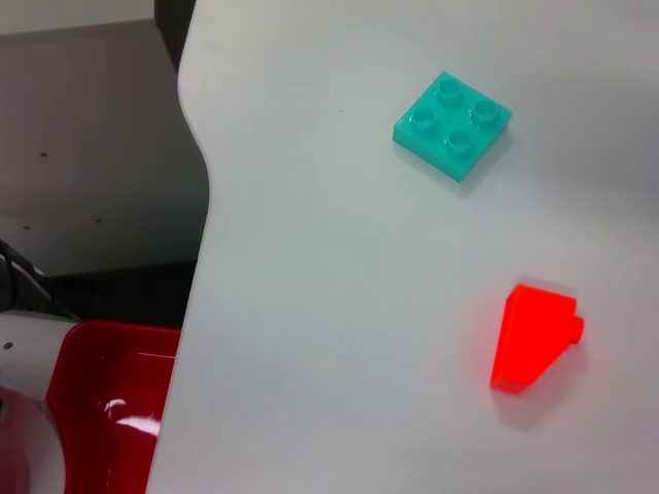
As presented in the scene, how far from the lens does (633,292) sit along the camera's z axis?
21.0 centimetres

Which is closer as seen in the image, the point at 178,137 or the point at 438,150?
the point at 438,150

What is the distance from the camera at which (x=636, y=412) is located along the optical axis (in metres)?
0.195

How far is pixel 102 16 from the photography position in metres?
0.531

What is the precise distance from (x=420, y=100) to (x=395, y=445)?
121mm

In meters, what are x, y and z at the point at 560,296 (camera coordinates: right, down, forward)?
(0.070, 0.014, 0.196)

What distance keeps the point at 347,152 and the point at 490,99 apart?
0.059m

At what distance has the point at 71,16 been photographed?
53.2 centimetres

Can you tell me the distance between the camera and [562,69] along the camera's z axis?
9.65 inches

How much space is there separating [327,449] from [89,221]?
70.7 cm

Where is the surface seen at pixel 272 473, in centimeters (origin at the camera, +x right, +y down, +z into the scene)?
(-1.9, 6.8, 19.2)

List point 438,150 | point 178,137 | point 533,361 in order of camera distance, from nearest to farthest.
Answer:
point 533,361 < point 438,150 < point 178,137

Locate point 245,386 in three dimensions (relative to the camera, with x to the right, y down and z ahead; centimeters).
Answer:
(-2.9, 4.4, 20.3)

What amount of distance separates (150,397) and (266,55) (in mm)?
534

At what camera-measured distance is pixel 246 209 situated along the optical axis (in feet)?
0.745

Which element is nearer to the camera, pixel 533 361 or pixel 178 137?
pixel 533 361

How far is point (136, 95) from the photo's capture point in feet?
1.992

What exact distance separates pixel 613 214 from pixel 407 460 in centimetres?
11.2

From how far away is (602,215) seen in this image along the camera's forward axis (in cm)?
22.1

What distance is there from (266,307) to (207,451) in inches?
1.94

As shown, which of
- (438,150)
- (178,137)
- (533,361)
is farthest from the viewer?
(178,137)

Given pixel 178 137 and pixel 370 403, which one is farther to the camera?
pixel 178 137

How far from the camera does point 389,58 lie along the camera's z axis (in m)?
0.251
